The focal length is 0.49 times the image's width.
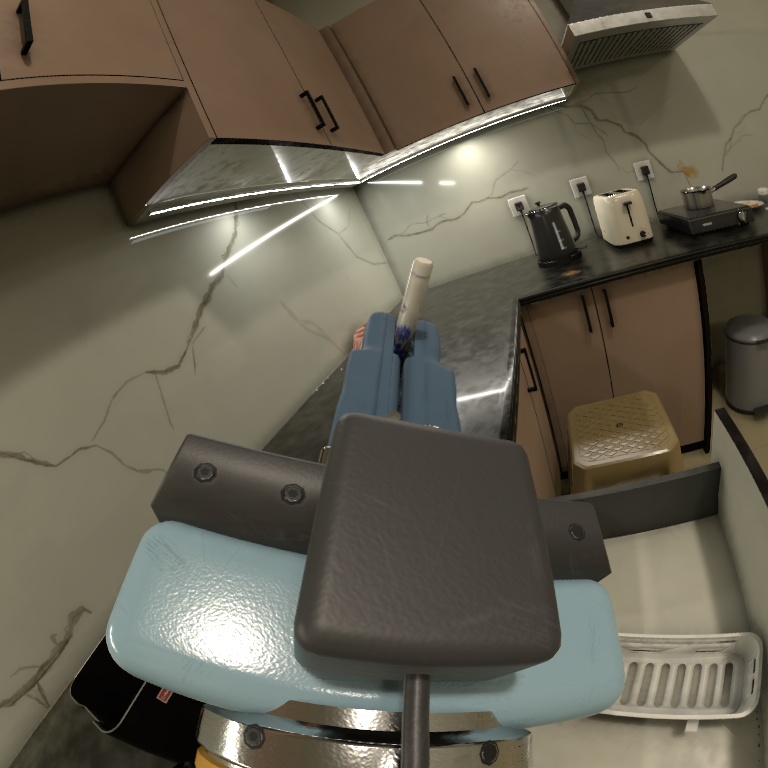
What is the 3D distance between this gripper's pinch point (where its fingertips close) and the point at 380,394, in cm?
5.2

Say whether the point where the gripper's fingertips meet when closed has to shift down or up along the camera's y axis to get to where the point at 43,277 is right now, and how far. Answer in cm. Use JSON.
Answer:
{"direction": "up", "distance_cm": 17.9}

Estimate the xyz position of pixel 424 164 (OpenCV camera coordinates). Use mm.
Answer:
(185, -1003, 1527)

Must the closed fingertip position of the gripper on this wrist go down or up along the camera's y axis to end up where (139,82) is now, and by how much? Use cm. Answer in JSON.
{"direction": "up", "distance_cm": 45.5}

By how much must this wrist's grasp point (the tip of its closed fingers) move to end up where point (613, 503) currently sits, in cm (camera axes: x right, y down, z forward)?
(33.0, 19.1, 30.9)

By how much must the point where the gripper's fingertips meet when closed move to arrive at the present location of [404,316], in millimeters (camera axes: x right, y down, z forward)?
(2, -8, -24)

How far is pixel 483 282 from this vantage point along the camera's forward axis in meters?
1.464

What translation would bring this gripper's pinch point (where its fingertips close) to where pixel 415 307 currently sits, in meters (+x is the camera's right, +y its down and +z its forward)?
(0.005, -0.010, -0.027)

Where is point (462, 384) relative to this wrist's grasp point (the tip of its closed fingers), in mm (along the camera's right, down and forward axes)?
(151, 17, 588)

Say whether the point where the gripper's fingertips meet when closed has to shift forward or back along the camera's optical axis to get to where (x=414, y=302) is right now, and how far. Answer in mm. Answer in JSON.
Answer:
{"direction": "back", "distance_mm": 28}

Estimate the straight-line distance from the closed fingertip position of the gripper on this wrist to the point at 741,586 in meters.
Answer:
0.548

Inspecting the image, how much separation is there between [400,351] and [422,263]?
0.035 meters

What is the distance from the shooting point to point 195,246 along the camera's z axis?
32.49 inches

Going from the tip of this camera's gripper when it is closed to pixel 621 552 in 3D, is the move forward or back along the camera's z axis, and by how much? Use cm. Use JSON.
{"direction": "forward", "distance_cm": 29.0}

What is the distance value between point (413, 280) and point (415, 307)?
0.010m

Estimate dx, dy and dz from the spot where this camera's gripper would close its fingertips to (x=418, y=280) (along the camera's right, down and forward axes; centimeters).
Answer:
(0.6, -1.8, -3.3)

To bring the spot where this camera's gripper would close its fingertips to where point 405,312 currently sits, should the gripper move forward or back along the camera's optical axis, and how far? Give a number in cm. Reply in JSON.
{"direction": "back", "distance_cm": 2.5}

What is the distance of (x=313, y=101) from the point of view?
793 mm

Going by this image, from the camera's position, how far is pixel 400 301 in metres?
1.835
